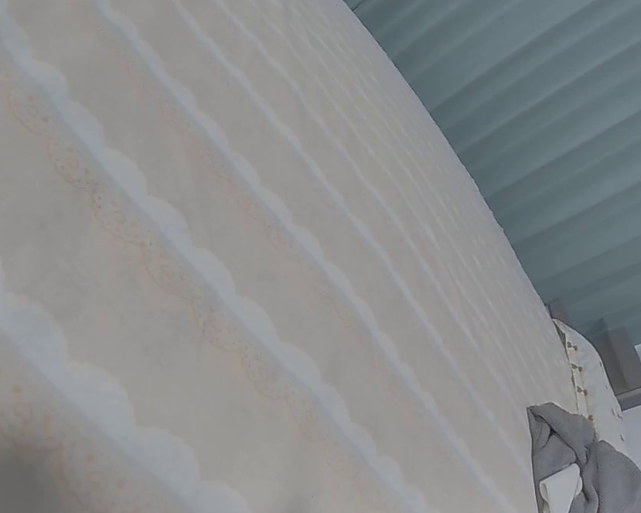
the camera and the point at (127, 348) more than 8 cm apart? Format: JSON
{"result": true}
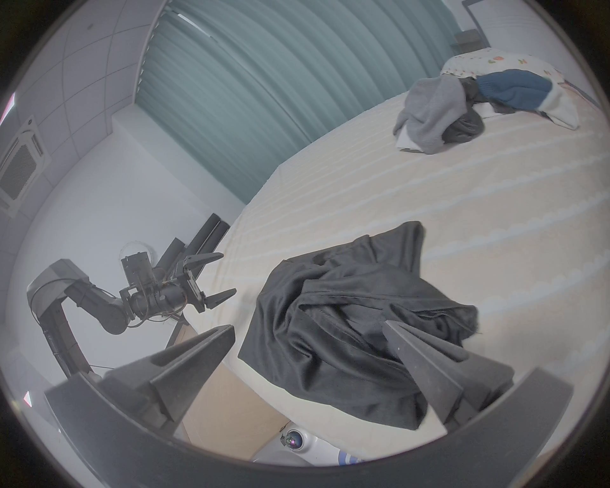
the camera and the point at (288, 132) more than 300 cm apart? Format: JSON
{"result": false}
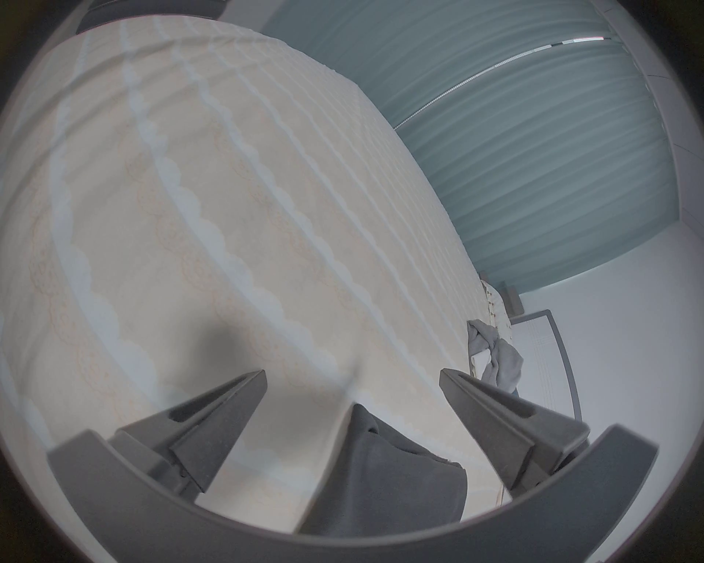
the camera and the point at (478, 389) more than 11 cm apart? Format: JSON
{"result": false}
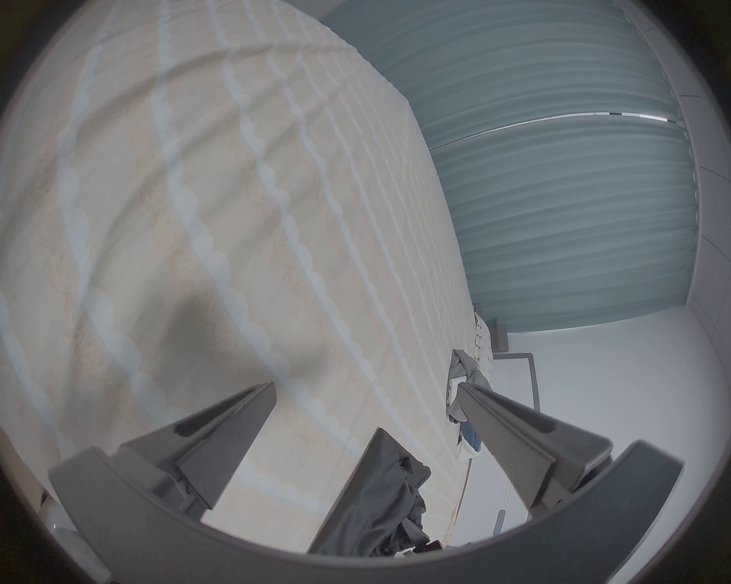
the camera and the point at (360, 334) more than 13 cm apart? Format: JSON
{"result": true}
